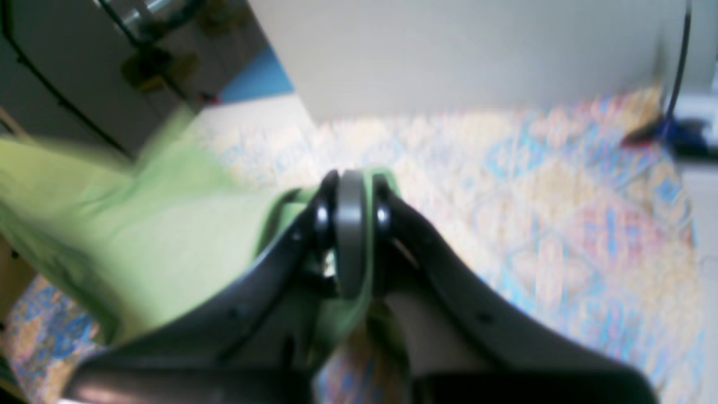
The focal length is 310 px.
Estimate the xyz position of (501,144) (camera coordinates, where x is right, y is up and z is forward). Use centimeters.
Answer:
(25.3, 10.4, 54.9)

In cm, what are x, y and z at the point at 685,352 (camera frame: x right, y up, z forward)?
(33.1, -15.3, 30.5)

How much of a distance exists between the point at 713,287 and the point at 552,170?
22.7cm

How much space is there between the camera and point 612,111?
517mm

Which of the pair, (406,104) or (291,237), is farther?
(406,104)

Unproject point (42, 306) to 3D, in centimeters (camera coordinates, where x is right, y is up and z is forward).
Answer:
(-69.7, -22.9, 66.3)

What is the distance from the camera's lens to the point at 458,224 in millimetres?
478

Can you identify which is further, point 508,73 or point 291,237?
point 508,73

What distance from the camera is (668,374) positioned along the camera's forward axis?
299mm

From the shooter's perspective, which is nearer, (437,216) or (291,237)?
(291,237)

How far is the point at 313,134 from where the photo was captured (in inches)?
29.91

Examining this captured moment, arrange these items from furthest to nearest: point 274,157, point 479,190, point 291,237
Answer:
point 274,157
point 479,190
point 291,237

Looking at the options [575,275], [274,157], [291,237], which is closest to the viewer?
[291,237]

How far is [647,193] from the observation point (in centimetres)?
41.6

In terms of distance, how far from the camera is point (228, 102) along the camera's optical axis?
105.0 centimetres

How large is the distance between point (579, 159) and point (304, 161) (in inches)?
20.61

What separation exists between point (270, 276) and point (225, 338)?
1.9 cm

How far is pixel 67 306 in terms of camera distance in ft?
2.099

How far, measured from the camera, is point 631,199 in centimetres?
41.8

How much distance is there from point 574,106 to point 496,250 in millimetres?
331

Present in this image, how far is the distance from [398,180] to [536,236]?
244 mm

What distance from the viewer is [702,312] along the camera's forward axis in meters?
0.320

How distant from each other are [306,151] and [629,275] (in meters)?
0.610
